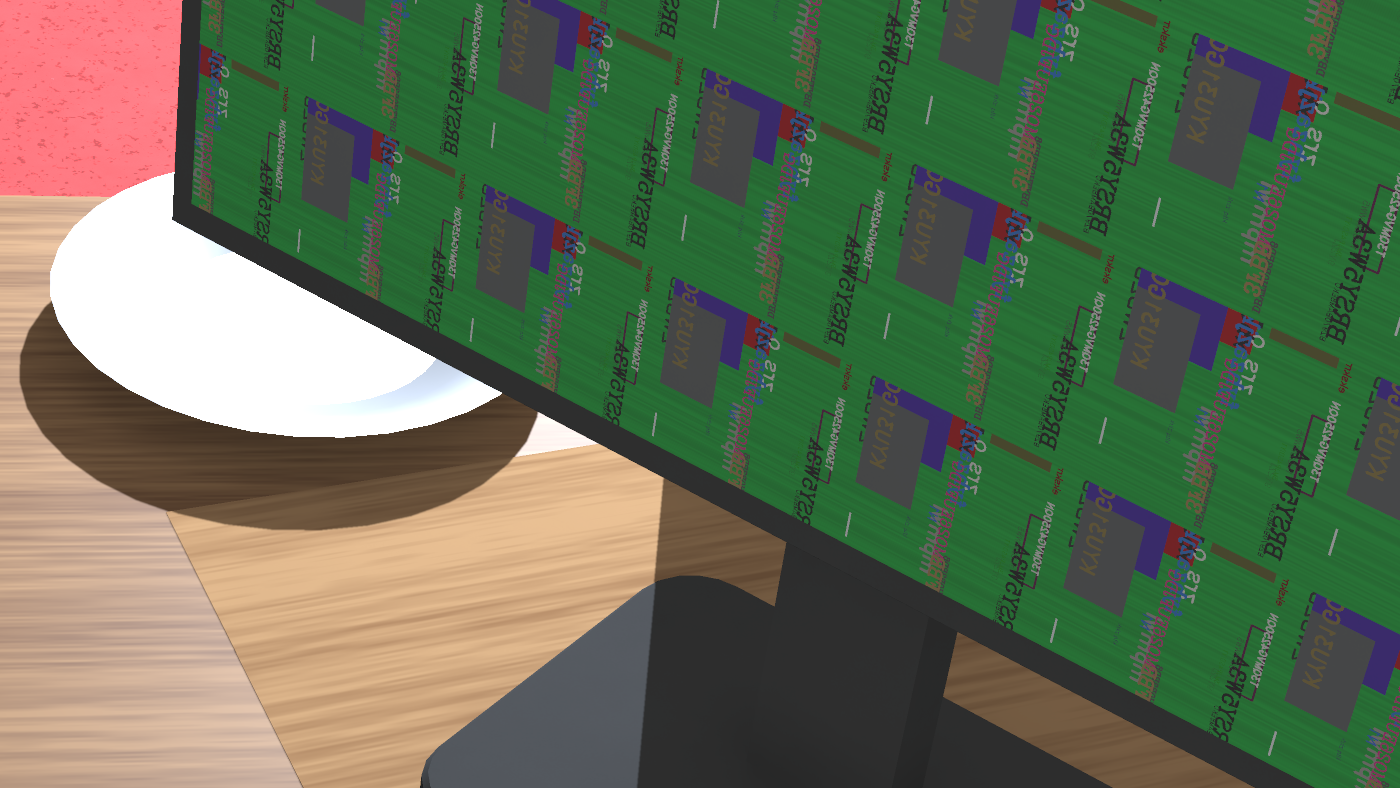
The surface at 966,348 is at a depth of 98.0 cm.
Relative to the camera, the surface at 177,64 sits at a depth of 269.1 cm.
The camera is separated from the surface at 522,445 by 127.4 cm.
